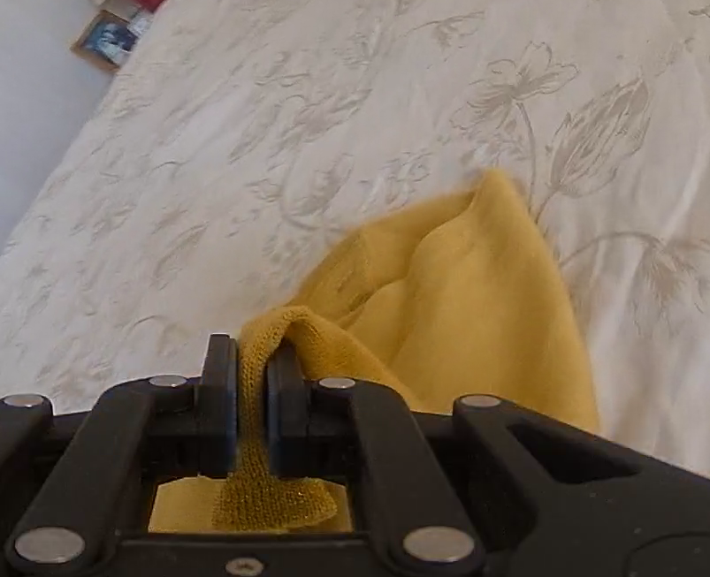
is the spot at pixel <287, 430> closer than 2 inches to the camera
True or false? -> false
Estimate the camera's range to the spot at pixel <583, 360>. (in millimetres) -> 207 millimetres
